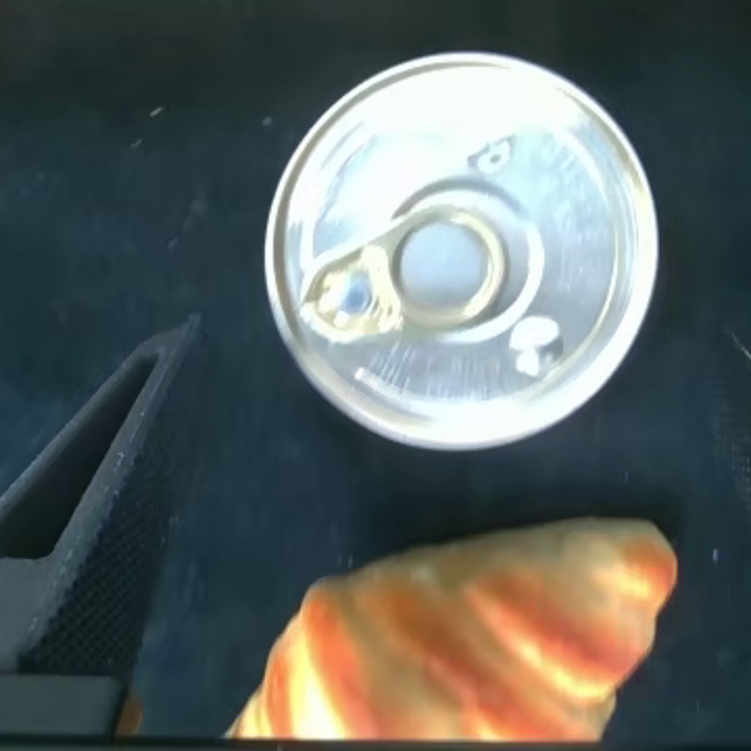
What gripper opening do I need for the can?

2.6 inches

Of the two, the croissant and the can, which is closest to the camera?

The can

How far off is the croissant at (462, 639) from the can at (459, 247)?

3.3 inches

